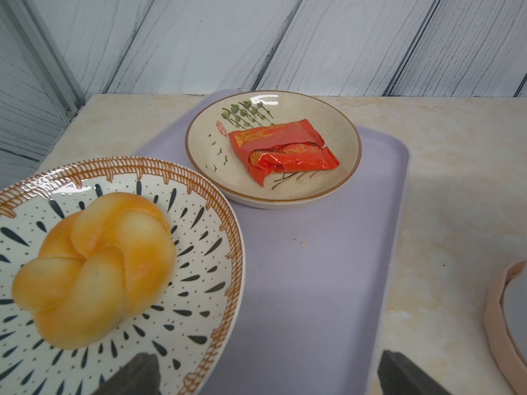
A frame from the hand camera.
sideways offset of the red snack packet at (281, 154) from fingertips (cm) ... right 2.1
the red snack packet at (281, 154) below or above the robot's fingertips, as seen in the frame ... above
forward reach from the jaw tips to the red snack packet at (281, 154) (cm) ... 18.1
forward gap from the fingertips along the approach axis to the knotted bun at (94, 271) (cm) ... 5.3
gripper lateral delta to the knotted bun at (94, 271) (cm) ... left 10.1
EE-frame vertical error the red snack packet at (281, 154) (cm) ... up 3.9
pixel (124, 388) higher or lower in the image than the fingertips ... lower
